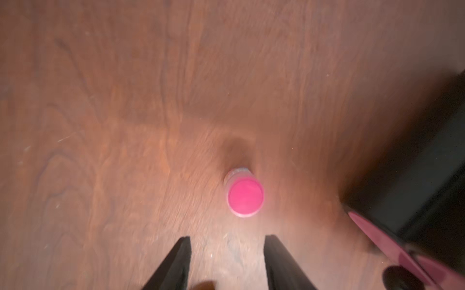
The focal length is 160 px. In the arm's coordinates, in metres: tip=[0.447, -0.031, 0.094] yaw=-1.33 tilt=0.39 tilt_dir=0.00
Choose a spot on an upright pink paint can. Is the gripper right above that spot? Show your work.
Upright pink paint can: at (244, 197)
Going straight down, the gripper lands at: (222, 192)
Error right in the picture: about 0.017 m
Error up in the picture: about 0.007 m (measured parallel to the ground, though from here the point appears below the landing spot)
Picture right, in the arm's axes = (cos(yaw), sin(yaw)) = (cos(-1.33), sin(-1.33)) = (0.238, -0.971)
Picture up, in the arm's axes = (-sin(yaw), cos(yaw)) = (0.971, 0.238)
Move = error right * picture right + error up * picture up = 0.017 * (0.238, -0.971) + 0.007 * (0.971, 0.238) = (0.011, -0.015) m
Target = tip + move = (0.447, -0.031) + (0.011, -0.015) = (0.458, -0.046) m
Distance to move = sqrt(0.011^2 + (-0.015)^2) = 0.019 m
Lined up (within 0.02 m)? 0.019 < 0.02, so yes
